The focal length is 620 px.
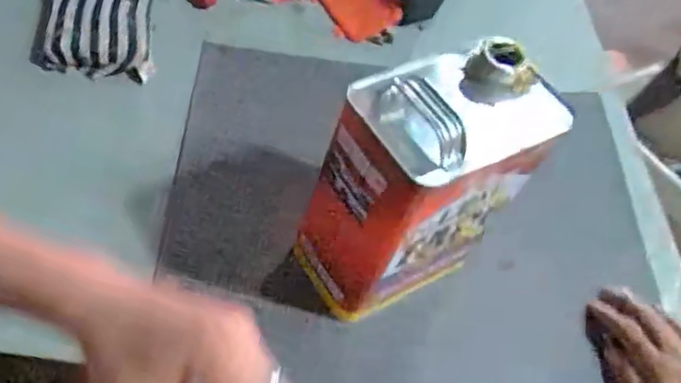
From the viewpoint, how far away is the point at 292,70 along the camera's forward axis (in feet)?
2.814

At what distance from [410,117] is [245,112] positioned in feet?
1.519

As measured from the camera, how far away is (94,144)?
0.940 meters

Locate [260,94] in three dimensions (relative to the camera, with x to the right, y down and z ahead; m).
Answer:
(-0.115, -0.139, 0.884)

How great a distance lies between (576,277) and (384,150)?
0.362 meters

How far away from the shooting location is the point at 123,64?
0.751 metres

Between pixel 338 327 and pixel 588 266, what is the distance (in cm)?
28.4

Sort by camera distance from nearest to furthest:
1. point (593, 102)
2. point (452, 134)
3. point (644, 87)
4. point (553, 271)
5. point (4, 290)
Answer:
point (4, 290) < point (452, 134) < point (553, 271) < point (593, 102) < point (644, 87)

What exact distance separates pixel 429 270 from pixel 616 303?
0.674 ft

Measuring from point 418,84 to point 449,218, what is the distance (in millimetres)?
121

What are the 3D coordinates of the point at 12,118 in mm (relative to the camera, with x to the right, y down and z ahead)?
(-528, -117, 936)

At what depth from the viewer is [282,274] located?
0.641 m

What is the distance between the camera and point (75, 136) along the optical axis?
0.942 meters

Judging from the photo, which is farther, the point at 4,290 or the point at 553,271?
the point at 553,271

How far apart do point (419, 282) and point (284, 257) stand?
135 mm

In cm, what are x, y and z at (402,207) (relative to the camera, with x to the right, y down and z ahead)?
(4.5, 1.1, 48.6)

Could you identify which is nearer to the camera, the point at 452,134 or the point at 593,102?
the point at 452,134

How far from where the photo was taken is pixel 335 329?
2.091ft

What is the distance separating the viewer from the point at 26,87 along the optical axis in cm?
92.9

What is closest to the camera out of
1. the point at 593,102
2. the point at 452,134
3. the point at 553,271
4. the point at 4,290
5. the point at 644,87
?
the point at 4,290

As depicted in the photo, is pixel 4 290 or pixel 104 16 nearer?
pixel 4 290

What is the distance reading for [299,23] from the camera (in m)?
0.884

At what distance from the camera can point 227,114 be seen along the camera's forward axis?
0.900 metres
